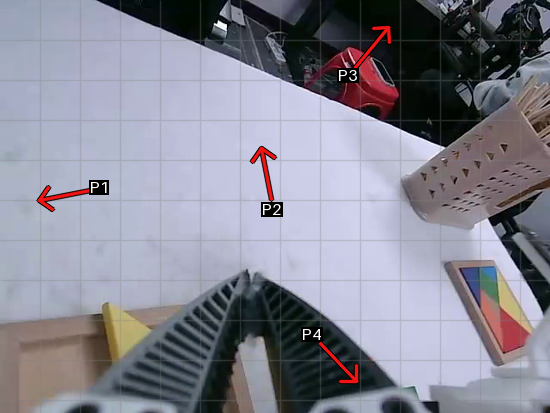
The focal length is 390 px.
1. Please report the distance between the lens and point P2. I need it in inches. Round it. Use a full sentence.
Relative to the camera, point P2 sits at a depth of 13 inches.
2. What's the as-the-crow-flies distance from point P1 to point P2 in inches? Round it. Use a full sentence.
Point P2 lies at a distance from point P1 of about 7 inches.
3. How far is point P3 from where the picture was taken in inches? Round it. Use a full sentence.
The camera is separated from point P3 by 73 inches.
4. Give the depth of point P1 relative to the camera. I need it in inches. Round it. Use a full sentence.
Looking through the camera, point P1 is about 8 inches away.
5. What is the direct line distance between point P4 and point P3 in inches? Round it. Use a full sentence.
Measured point to point, point P4 and point P3 are 81 inches apart.
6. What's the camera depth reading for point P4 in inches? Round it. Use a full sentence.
In camera coordinates, point P4 has a depth of 3 inches.
